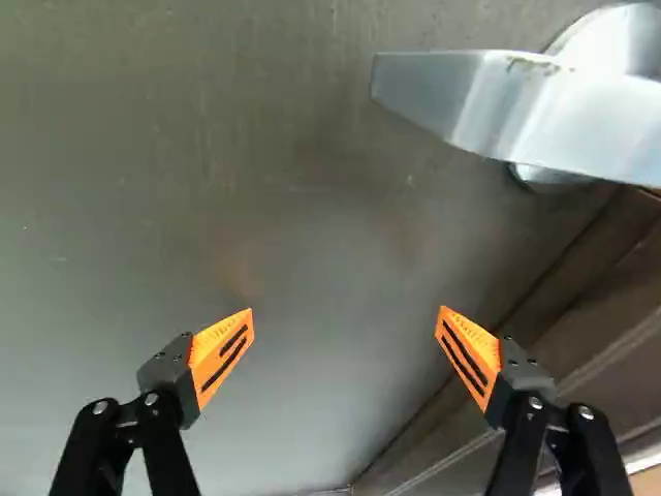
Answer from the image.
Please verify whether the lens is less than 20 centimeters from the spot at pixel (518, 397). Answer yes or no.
yes
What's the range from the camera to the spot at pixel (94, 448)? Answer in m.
Maybe 0.084 meters.
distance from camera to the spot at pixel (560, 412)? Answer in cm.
Somewhere near 10.3 centimeters.
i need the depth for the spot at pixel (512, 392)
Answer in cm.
I'd estimate 10.7 centimeters.
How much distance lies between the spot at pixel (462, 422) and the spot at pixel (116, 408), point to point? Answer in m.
It's about 0.321 meters.
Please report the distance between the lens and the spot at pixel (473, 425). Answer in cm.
26.4 centimeters, roughly.
